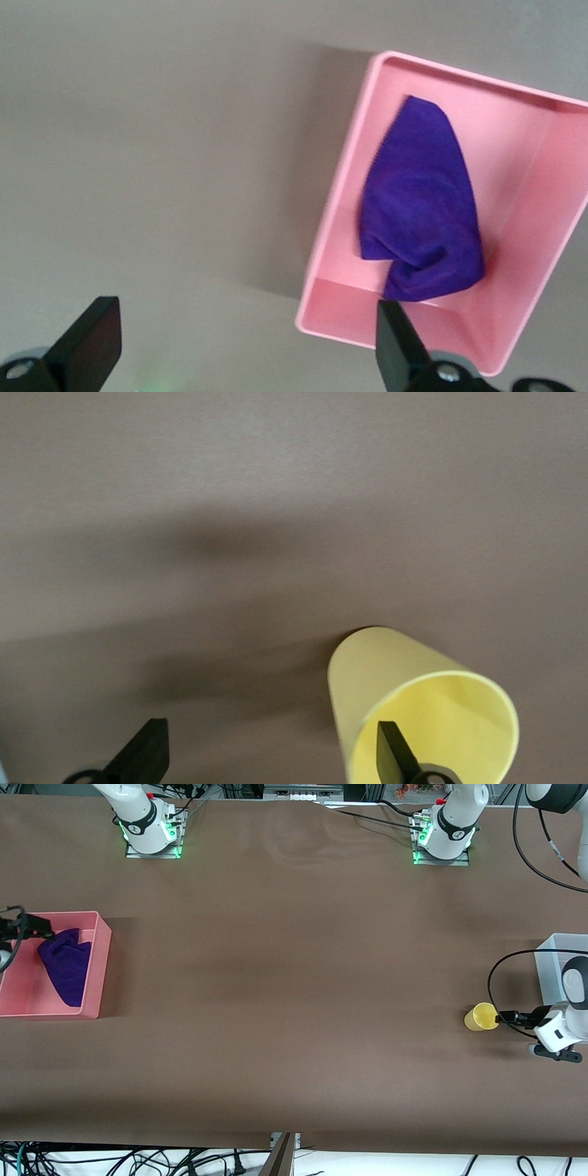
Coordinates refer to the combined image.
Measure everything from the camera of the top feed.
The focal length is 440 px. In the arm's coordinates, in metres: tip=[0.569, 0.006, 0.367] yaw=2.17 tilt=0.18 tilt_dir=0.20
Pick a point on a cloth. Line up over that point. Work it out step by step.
Cloth: at (420, 206)
Where the gripper would land: (291, 114)
Error right in the picture ≈ 0.152 m
Error up in the picture ≈ -0.102 m
Picture right, in the arm's axes = (cos(yaw), sin(yaw)) = (cos(2.17), sin(2.17)) = (-0.564, 0.826)
Picture up, in the arm's axes = (-sin(yaw), cos(yaw)) = (-0.826, -0.564)
Move = error right × picture right + error up × picture up = 0.152 × (-0.564, 0.826) + (-0.102) × (-0.826, -0.564) = (-0.001, 0.183) m
Goal = tip + move = (0.569, 0.006) + (-0.001, 0.183) = (0.568, 0.189) m
Distance to move = √((-0.001)² + 0.183²) = 0.183 m
Lined up before the move (within 0.02 m)? 0.183 ≥ 0.02, so no
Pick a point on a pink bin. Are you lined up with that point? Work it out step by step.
Pink bin: at (550, 206)
Where the gripper would land: (291, 114)
Error right in the picture ≈ 0.283 m
Error up in the picture ≈ -0.088 m
Picture right, in the arm's axes = (cos(yaw), sin(yaw)) = (cos(2.17), sin(2.17)) = (-0.564, 0.826)
Picture up, in the arm's axes = (-sin(yaw), cos(yaw)) = (-0.826, -0.564)
Move = error right × picture right + error up × picture up = 0.283 × (-0.564, 0.826) + (-0.088) × (-0.826, -0.564) = (-0.087, 0.283) m
Goal = tip + move = (0.569, 0.006) + (-0.087, 0.283) = (0.482, 0.289) m
Distance to move = √((-0.087)² + 0.283²) = 0.296 m
Lined up (within 0.02 m)? 0.296 ≥ 0.02, so no
